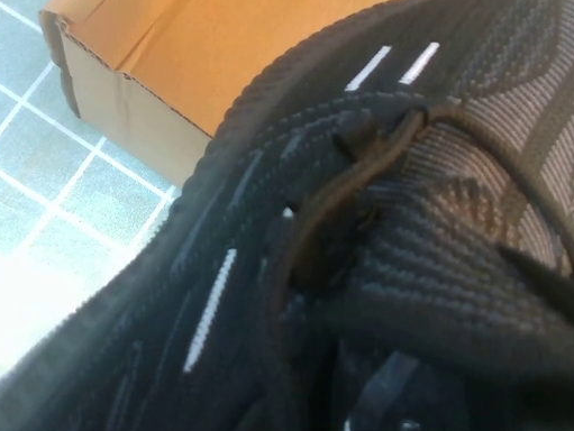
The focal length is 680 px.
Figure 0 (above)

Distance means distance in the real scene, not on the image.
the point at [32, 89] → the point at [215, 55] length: 10.9 cm
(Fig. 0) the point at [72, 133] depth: 39.0 cm
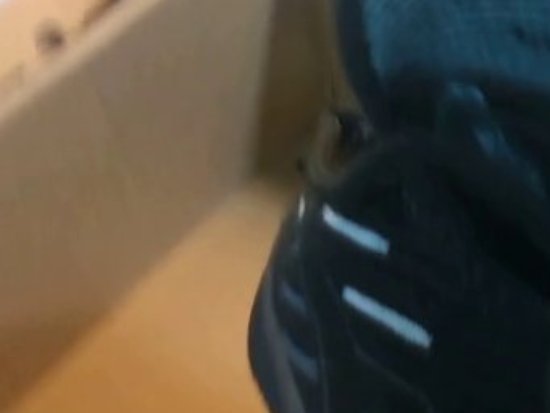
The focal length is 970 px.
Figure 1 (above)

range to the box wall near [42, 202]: 41.6 cm
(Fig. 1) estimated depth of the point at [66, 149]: 41.3 cm
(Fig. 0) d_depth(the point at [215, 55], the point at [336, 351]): 28.2 cm
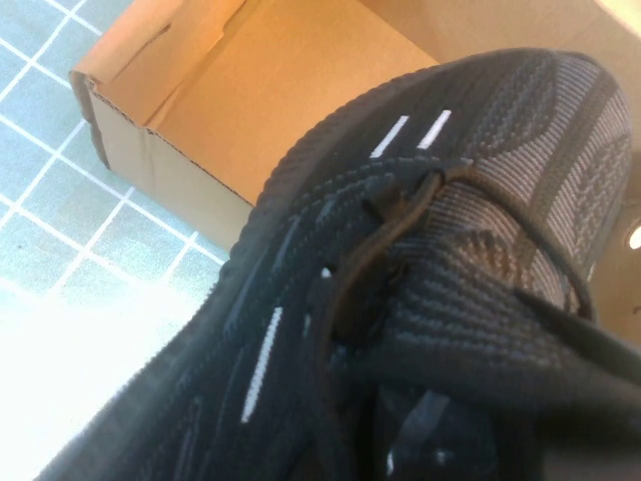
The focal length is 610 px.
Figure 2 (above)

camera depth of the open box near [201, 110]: 41.3 cm
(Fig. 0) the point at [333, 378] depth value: 13.8 cm
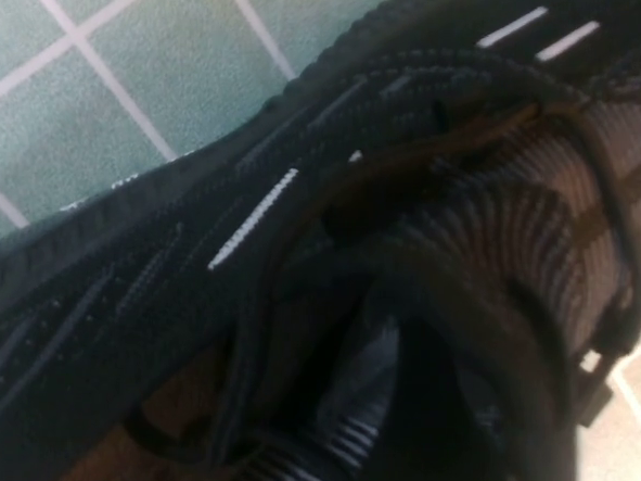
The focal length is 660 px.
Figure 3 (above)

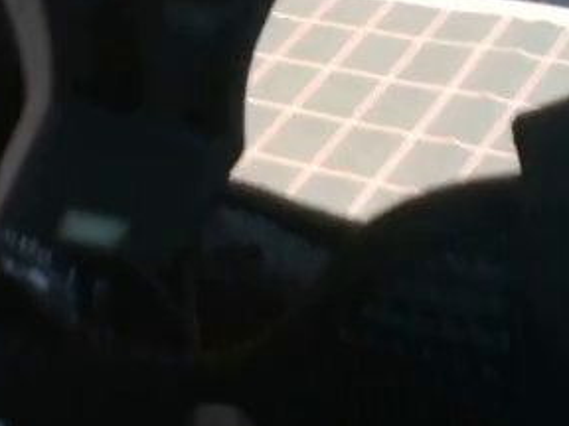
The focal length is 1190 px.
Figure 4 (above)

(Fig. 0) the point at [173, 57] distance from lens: 41.4 cm
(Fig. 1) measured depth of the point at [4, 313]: 42.7 cm
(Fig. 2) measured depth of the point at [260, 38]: 43.3 cm
